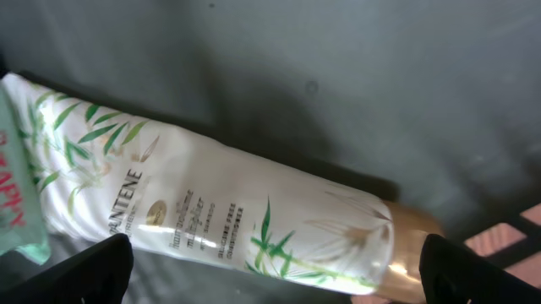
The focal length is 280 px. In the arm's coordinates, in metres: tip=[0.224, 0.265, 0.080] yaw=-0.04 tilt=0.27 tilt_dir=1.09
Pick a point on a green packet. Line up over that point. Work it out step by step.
Green packet: pixel (23, 233)
Where the gripper would land: (263, 221)
Gap right in the picture ≈ -0.103 m
Gap up in the picture ≈ -0.007 m
Picture right, in the arm's axes = (cos(yaw), sin(yaw)) = (cos(-0.04), sin(-0.04)) = (0.999, -0.040)
Picture up, in the arm's axes = (-sin(yaw), cos(yaw)) = (0.040, 0.999)
Move = gap right × picture right + gap up × picture up = -0.103 × (0.999, -0.040) + (-0.007) × (0.040, 0.999) = (-0.103, -0.003) m
Target = tip + move = (0.224, 0.265) + (-0.103, -0.003) = (0.121, 0.262) m
Distance to move = √((-0.103)² + (-0.003)²) = 0.103 m
Lined up before the move (within 0.02 m)? 0.103 ≥ 0.02, so no
